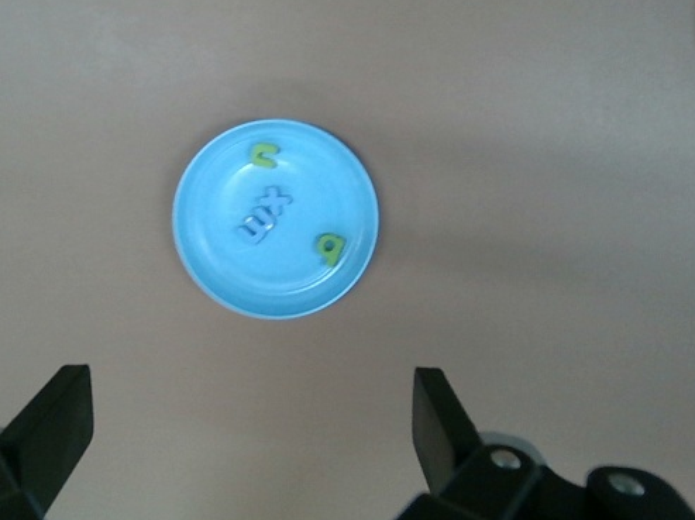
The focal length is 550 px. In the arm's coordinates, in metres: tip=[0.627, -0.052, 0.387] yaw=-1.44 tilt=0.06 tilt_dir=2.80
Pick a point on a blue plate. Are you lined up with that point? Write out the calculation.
Blue plate: at (277, 207)
Where the gripper would land: (286, 201)
Error right in the image ~ -0.009 m
Error up in the image ~ -0.006 m
Image right, in the arm's axes = (cos(yaw), sin(yaw)) = (cos(-1.44), sin(-1.44)) = (0.130, -0.991)
Image up, in the arm's axes = (-sin(yaw), cos(yaw)) = (0.991, 0.130)
Move = error right * image right + error up * image up = -0.009 * (0.130, -0.991) + (-0.006) * (0.991, 0.130) = (-0.007, 0.008) m
New position = tip + move = (0.627, -0.052) + (-0.007, 0.008) = (0.620, -0.044) m
Distance to move = sqrt((-0.007)**2 + 0.008**2) = 0.011 m
Lined up (within 0.02 m)? 0.011 < 0.02, so yes
